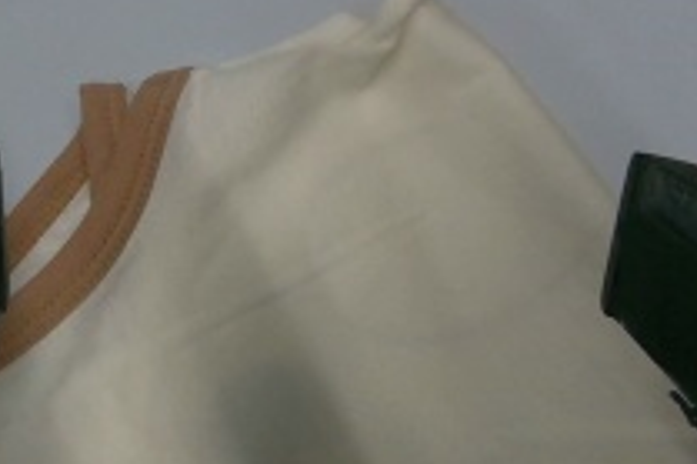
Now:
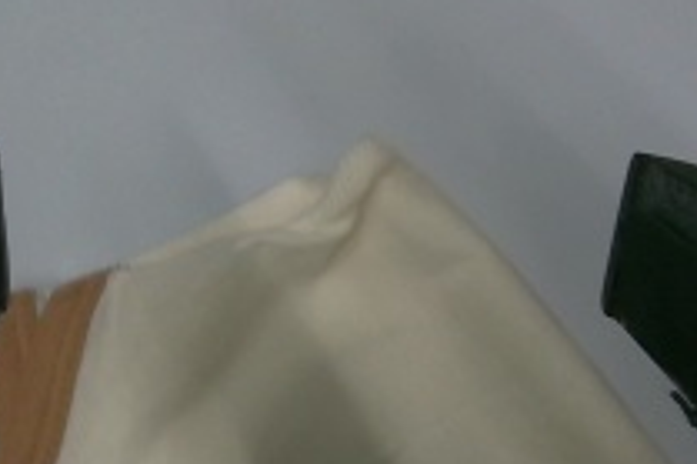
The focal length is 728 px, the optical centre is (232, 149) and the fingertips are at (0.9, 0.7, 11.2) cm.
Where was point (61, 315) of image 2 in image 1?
[150, 98]
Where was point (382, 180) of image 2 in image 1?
[419, 8]
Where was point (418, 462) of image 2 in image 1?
[436, 240]
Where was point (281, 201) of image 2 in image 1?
[332, 30]
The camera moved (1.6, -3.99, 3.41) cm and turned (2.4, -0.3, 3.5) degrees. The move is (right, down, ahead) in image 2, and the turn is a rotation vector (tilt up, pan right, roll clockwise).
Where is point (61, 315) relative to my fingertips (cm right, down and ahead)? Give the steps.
Same point in image 1: (150, 98)
Lens distortion: small
With the camera's turn undone = (150, 98) rotated by (-2.4, 0.3, -3.5) degrees = (152, 134)
Parallax in y = 134 - 315 = -181 px
Pixels from centre = 134 - 149 = -15 px
Depth = (focal length × move down - pixels from centre × move ahead) / parallax = (728 × (-3.99) - (-15) × 3.41) / (-181) = (-2904.72 - (-51.15)) / (-181) = -2853.57 / (-181) = 15.8 cm
Right of the camera = (x - centre x) × depth / focal length = (61 - 232) × 15.8 / 728 = -3.7 cm
Down from the camera = (y - centre y) × depth / focal length = (315 - 149) × 15.8 / 728 = 3.6 cm
From the fingertips = (right, down, depth) - fingertips = (-3.7, 3.6, 15.8) - (0.9, 0.7, 11.2) = (-4.6, 2.9, 4.6) cm
If I closed now, would that point be between the fingertips? no
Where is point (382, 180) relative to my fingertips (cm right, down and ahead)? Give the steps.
Same point in image 1: (419, 8)
Lens distortion: small
With the camera's turn undone = (419, 8) rotated by (-2.4, 0.3, -3.5) degrees = (414, 28)
Parallax in y = 28 - 180 = -152 px
Pixels from centre = 28 - 149 = -121 px
Depth = (focal length × move down - pixels from centre × move ahead) / parallax = (728 × (-3.99) - (-121) × 3.41) / (-152) = (-2904.72 - (-412.61)) / (-152) = -2492.11 / (-152) = 16.4 cm
Right of the camera = (x - centre x) × depth / focal length = (382 - 232) × 16.4 / 728 = 3.4 cm
Down from the camera = (y - centre y) × depth / focal length = (180 - 149) × 16.4 / 728 = 0.7 cm
From the fingertips = (right, down, depth) - fingertips = (3.4, 0.7, 16.4) - (0.9, 0.7, 11.2) = (2.5, 0.0, 5.2) cm
If I closed now, would that point be between the fingertips? no
